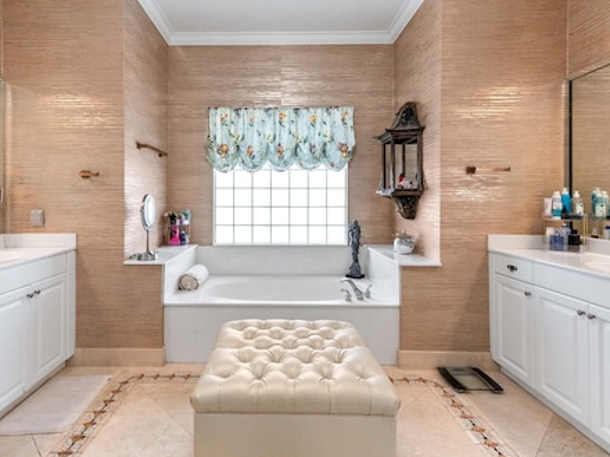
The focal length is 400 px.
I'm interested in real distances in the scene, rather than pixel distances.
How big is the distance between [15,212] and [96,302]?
2.88ft

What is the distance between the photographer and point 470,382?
284cm

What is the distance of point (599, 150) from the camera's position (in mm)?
2747

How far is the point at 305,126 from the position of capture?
13.1 feet

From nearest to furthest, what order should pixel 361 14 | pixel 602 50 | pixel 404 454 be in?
pixel 404 454
pixel 602 50
pixel 361 14

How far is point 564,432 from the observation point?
232 cm

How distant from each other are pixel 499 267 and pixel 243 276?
2220 mm

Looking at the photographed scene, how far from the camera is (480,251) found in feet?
9.90

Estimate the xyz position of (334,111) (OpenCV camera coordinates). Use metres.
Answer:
(0.29, -1.18, 3.98)

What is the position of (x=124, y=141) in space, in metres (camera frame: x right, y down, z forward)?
(-1.32, -0.63, 2.80)

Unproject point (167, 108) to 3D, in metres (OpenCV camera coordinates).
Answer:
(-1.39, -1.21, 3.87)

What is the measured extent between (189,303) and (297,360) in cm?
134

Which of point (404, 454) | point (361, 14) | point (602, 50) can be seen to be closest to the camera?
point (404, 454)

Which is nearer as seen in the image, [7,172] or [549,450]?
[549,450]

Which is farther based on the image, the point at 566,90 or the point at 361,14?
the point at 361,14

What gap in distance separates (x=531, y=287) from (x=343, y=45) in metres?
2.75

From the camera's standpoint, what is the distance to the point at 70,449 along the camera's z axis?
6.48 feet

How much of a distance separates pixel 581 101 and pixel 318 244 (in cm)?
238

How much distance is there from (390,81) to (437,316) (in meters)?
2.32

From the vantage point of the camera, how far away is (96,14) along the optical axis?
8.83ft

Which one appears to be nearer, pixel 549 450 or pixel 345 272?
pixel 549 450

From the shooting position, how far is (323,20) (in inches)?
142

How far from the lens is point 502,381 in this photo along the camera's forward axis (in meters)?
2.90
